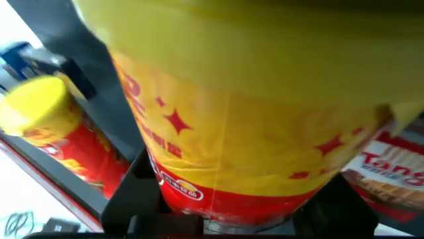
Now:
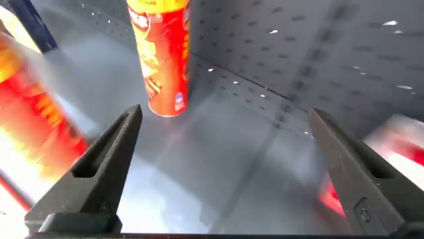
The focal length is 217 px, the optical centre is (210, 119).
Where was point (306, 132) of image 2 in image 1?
hidden
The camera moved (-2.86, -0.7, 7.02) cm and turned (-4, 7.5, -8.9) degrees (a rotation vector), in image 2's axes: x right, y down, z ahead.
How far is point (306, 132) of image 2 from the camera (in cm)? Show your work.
Same point in image 1: hidden, so can't triangulate
Depth ≈ 35.0 cm
